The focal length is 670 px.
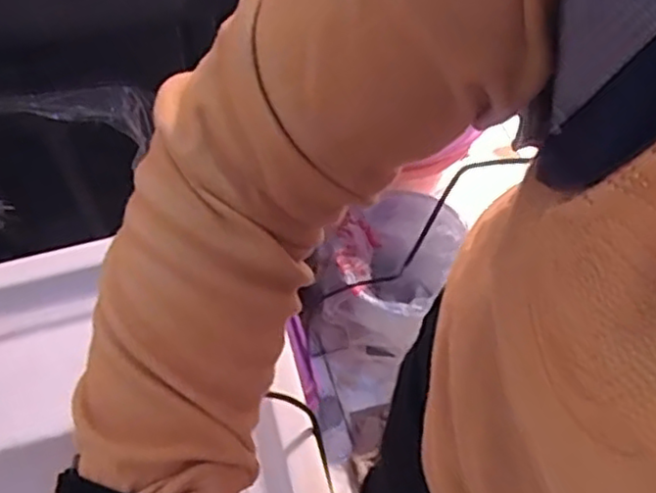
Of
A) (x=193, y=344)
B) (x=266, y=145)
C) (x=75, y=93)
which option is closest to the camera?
(x=266, y=145)

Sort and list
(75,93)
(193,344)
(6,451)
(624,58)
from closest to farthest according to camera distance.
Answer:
1. (624,58)
2. (193,344)
3. (6,451)
4. (75,93)

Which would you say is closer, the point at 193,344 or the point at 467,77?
the point at 467,77

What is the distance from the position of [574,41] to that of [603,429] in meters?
0.108

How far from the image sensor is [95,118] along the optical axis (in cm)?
65.5

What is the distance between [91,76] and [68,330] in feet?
0.860

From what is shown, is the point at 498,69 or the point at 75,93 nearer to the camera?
the point at 498,69

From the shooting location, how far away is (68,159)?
74.5 cm

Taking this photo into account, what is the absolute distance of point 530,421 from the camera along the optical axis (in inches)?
9.94

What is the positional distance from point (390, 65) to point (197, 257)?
0.372 feet

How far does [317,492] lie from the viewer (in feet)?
1.679

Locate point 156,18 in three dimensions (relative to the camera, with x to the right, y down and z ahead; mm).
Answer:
(-170, -226, 631)

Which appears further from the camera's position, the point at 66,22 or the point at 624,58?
the point at 66,22

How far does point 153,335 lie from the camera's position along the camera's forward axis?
272 mm

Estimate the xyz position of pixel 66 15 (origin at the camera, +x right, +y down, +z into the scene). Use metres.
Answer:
(-0.244, -0.215, 0.586)

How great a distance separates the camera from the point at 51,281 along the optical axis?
572 mm

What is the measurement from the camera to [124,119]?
0.677 meters

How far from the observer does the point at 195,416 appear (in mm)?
276

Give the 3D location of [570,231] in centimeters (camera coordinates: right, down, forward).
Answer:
(7.1, -0.5, 20.4)

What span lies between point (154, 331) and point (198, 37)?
1.575 feet

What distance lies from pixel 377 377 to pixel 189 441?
1127 mm

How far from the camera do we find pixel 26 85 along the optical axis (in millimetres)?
633

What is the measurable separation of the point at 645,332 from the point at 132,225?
0.202 meters
